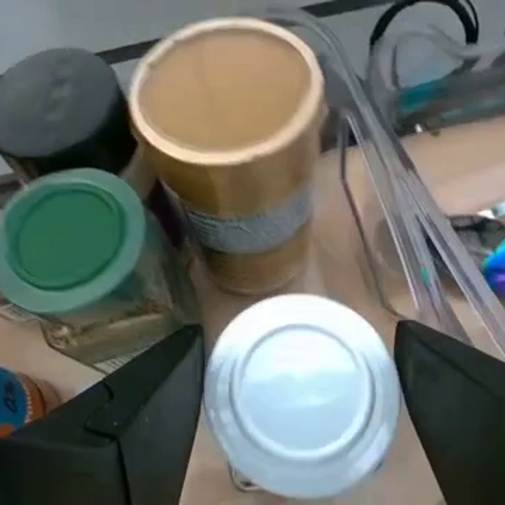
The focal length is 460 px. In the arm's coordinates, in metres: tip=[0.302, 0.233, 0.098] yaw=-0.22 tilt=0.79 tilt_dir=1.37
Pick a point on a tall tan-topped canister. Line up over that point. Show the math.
Tall tan-topped canister: at (226, 104)
Spot straight below the gripper: (296, 336)
Offset right in the picture ≈ -0.019 m
Offset up in the picture ≈ 0.066 m
Picture right, in the arm's axes = (cos(yaw), sin(yaw)) = (cos(-0.22), sin(-0.22)) = (0.976, -0.218)
Picture up, in the arm's axes = (-sin(yaw), cos(yaw)) = (0.218, 0.976)
Move = offset right * picture right + offset up * picture up = -0.019 * (0.976, -0.218) + 0.066 * (0.218, 0.976) = (-0.004, 0.069) m
Goal = tip + move = (0.302, 0.233) + (-0.004, 0.069) = (0.298, 0.302) m
Distance to move = sqrt((-0.004)^2 + 0.069^2) = 0.069 m
Lined up before moving (within 0.02 m)? 0.069 >= 0.02, so no
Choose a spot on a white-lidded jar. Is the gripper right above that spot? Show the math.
White-lidded jar: at (300, 382)
Spot straight below the gripper: (296, 336)
Offset right in the picture ≈ 0.000 m
Offset up in the picture ≈ -0.012 m
Picture right, in the arm's axes = (cos(yaw), sin(yaw)) = (cos(-0.22), sin(-0.22)) = (0.976, -0.218)
Picture up, in the arm's axes = (-sin(yaw), cos(yaw)) = (0.218, 0.976)
Move = offset right * picture right + offset up * picture up = 0.000 * (0.976, -0.218) + (-0.012) * (0.218, 0.976) = (-0.003, -0.012) m
Goal = tip + move = (0.302, 0.233) + (-0.003, -0.012) = (0.299, 0.221) m
Distance to move = sqrt((-0.003)^2 + (-0.012)^2) = 0.012 m
Lined up (within 0.02 m)? 0.012 < 0.02, so yes
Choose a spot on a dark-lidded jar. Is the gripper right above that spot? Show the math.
Dark-lidded jar: at (56, 98)
Spot straight below the gripper: (296, 336)
Offset right in the picture ≈ -0.070 m
Offset up in the picture ≈ 0.072 m
Picture right, in the arm's axes = (cos(yaw), sin(yaw)) = (cos(-0.22), sin(-0.22)) = (0.976, -0.218)
Picture up, in the arm's axes = (-sin(yaw), cos(yaw)) = (0.218, 0.976)
Move = offset right * picture right + offset up * picture up = -0.070 * (0.976, -0.218) + 0.072 * (0.218, 0.976) = (-0.053, 0.086) m
Goal = tip + move = (0.302, 0.233) + (-0.053, 0.086) = (0.249, 0.319) m
Distance to move = sqrt((-0.053)^2 + 0.086^2) = 0.101 m
Lined up (within 0.02 m)? 0.101 >= 0.02, so no
